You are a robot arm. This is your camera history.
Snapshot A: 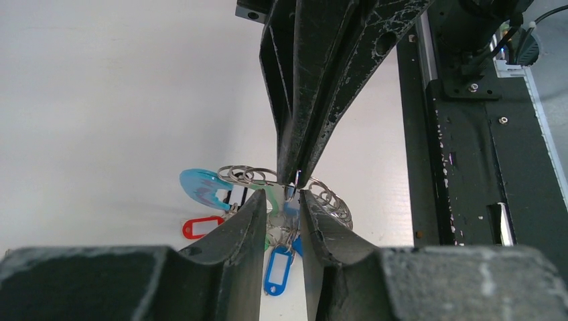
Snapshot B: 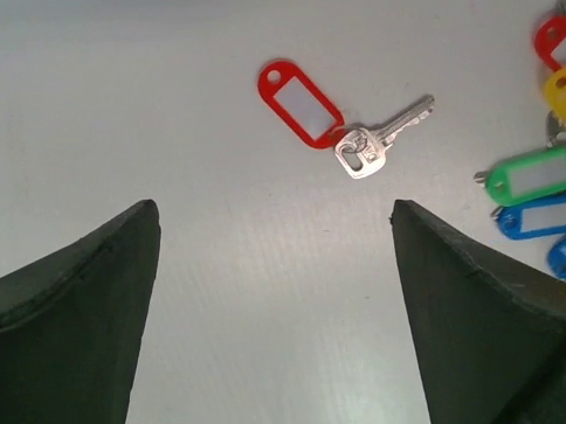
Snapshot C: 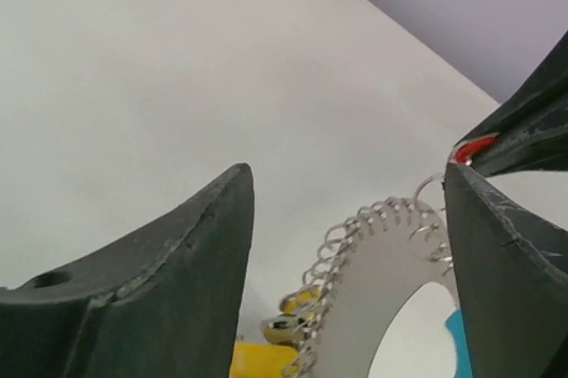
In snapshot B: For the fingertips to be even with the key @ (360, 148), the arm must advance 7.5 centimetres.
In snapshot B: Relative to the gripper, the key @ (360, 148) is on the right.
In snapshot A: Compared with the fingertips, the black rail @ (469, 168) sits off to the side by 21.2 centimetres to the right.
